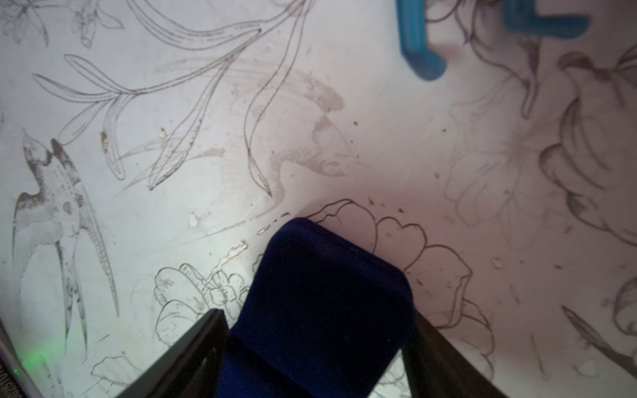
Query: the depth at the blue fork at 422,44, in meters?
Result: 0.079 meters
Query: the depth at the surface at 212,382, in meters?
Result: 0.084 meters
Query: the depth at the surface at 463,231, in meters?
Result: 0.085 meters
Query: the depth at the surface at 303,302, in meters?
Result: 0.083 meters
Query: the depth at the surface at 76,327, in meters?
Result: 0.158 meters
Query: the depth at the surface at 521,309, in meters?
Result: 0.085 meters
